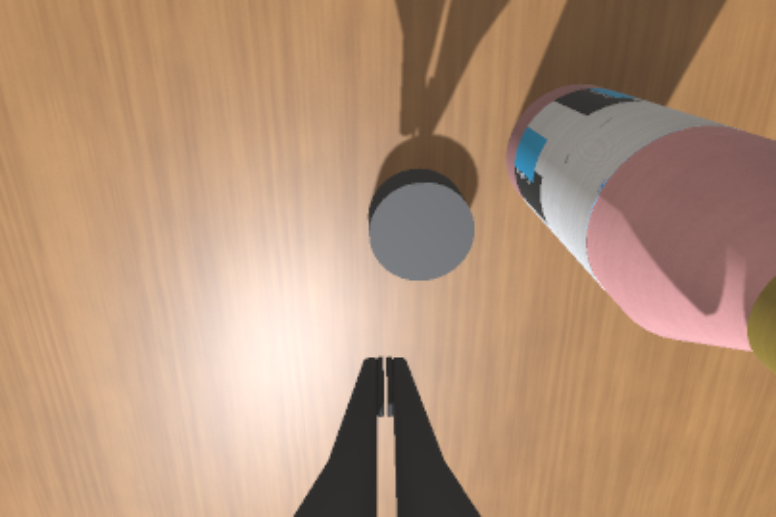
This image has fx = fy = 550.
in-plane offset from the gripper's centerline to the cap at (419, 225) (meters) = 0.01 to the right, 0.03 up
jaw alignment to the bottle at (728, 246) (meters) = 0.07 to the right, 0.06 up
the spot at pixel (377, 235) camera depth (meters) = 0.24
